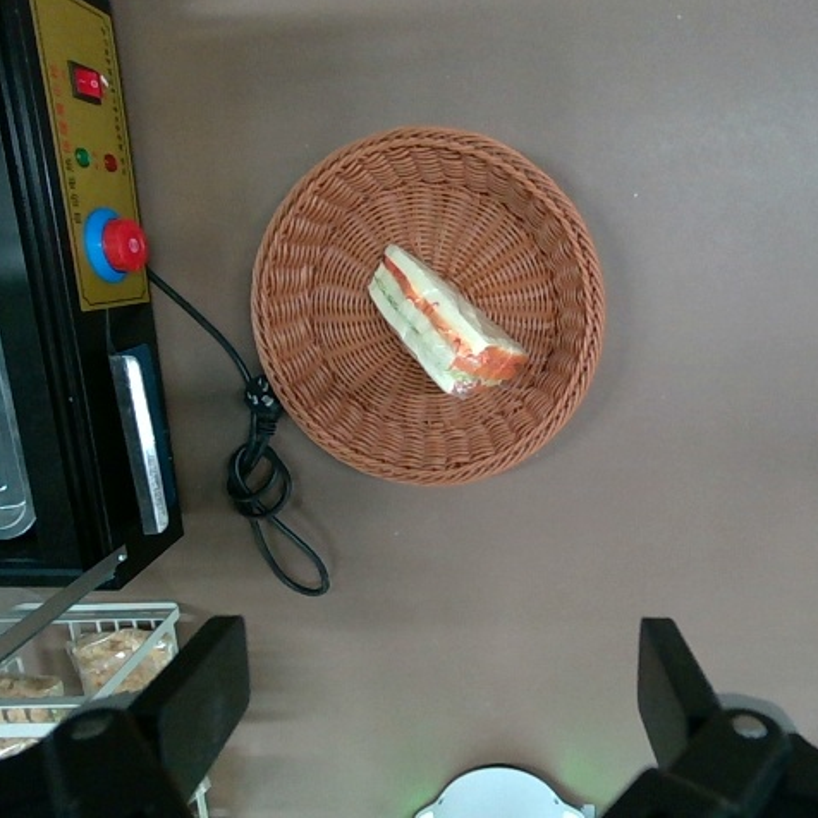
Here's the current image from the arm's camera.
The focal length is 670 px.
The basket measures 290 mm across.
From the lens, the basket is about 574 mm away.
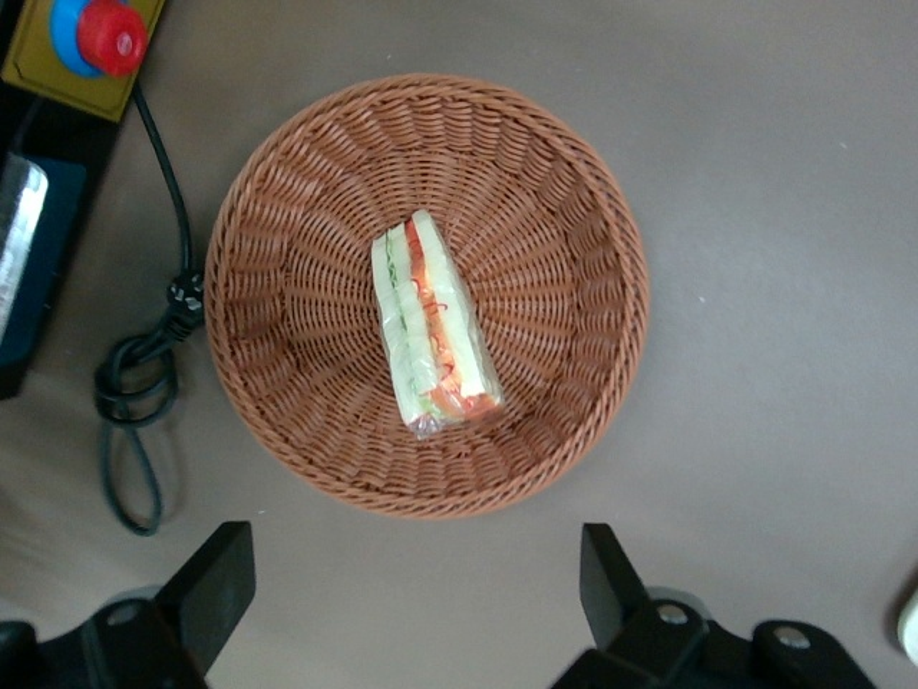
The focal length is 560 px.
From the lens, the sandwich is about 323 mm away.
